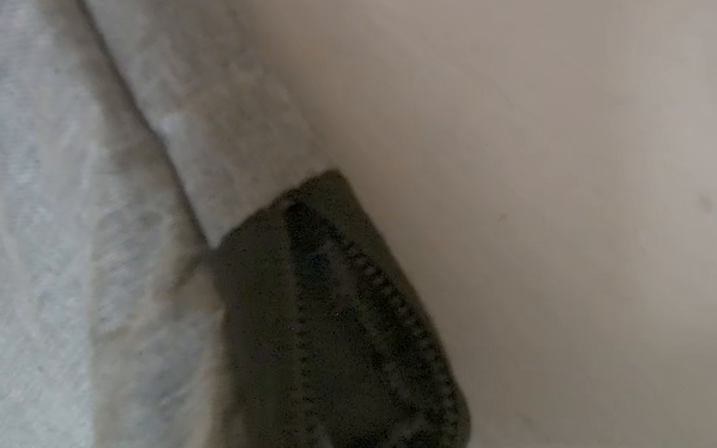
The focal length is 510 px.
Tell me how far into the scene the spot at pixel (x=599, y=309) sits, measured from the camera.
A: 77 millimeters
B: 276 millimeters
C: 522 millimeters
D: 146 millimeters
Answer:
A
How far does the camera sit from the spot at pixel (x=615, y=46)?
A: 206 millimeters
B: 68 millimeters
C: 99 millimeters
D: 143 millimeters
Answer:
B
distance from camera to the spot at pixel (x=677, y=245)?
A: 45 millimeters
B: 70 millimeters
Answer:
B
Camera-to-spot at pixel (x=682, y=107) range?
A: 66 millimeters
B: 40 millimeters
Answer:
A
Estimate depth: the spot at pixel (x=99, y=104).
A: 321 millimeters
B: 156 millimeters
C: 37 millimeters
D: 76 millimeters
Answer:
D
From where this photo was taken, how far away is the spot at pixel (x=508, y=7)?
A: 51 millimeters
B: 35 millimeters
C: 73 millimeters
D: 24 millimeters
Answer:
C
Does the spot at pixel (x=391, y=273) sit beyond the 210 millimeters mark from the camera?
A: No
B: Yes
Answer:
A
